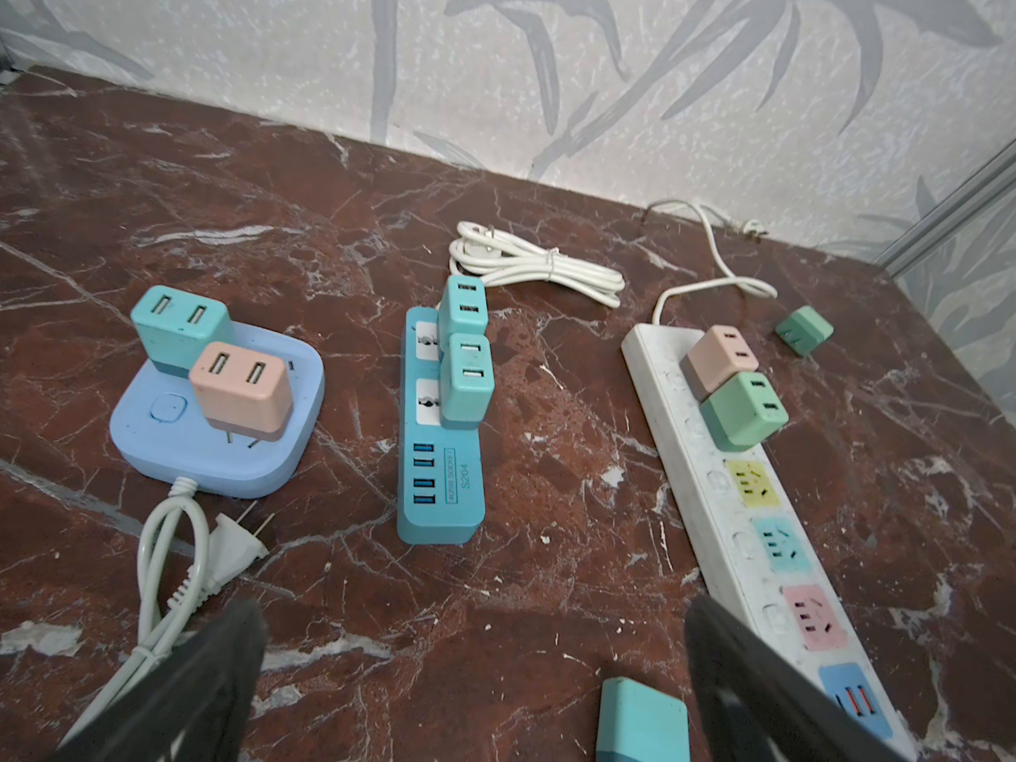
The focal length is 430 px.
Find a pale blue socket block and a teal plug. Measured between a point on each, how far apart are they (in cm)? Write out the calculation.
Pale blue socket block: pixel (642, 718), depth ≈ 22.2 cm
Teal plug: pixel (181, 321), depth ≈ 22.3 cm
Gap across the image ≈ 30.9 cm
Depth gap = 22.3 − 22.2 = 0.1 cm
Straight-line distance = √(gap across the image² + depth gap²) = √(30.9² + 0.1²) = 30.9 cm
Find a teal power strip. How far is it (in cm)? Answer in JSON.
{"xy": [439, 514], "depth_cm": 24.8}
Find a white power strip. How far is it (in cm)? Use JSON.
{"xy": [765, 578], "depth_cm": 27.9}
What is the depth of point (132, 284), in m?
0.316
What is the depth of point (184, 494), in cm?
22.8
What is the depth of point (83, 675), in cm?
19.7
